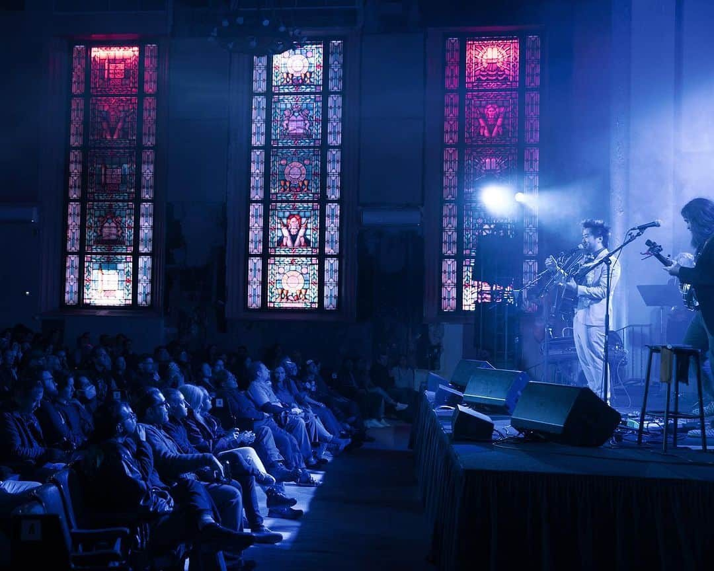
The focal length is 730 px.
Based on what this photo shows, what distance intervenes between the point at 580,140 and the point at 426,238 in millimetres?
2466

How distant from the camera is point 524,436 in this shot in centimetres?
405

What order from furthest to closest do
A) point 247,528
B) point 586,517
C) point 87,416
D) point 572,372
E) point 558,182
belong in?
point 558,182 → point 572,372 → point 87,416 → point 247,528 → point 586,517

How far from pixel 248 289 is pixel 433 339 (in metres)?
2.80

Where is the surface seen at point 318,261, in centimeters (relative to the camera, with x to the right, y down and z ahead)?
(-55, -35, 1062)

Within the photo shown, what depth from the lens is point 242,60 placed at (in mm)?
10633

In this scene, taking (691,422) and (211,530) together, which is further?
(691,422)

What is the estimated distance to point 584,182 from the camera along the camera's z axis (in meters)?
9.82

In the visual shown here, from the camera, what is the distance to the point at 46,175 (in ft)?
35.1

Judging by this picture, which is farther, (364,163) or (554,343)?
(364,163)

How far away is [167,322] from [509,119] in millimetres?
5728

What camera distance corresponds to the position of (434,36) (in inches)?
409

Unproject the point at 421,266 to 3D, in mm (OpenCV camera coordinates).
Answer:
(912, -276, 10297)

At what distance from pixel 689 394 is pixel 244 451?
3619 millimetres

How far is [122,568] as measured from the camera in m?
2.91

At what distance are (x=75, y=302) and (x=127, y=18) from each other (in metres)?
4.25

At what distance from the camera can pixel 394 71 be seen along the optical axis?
10391mm

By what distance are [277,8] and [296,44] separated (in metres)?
0.96

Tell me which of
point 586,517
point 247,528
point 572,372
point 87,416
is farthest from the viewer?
point 572,372

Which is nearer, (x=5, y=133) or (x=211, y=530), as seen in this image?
(x=211, y=530)

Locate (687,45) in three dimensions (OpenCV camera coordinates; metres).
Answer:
(4.17, -3.03, 9.18)

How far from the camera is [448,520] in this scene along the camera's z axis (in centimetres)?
338

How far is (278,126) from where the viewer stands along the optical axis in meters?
10.8
